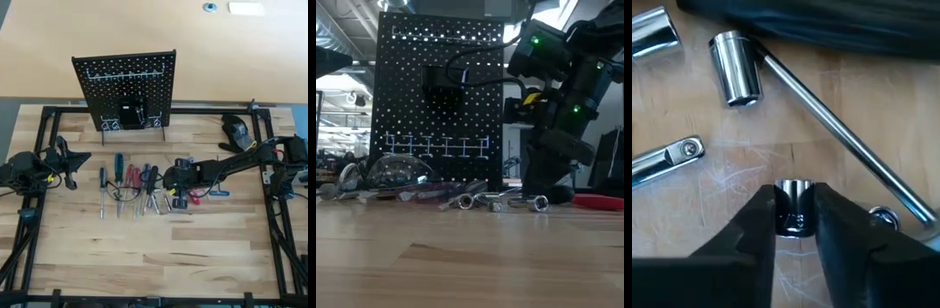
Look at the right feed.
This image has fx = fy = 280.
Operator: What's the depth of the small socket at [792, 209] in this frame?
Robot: 99 mm
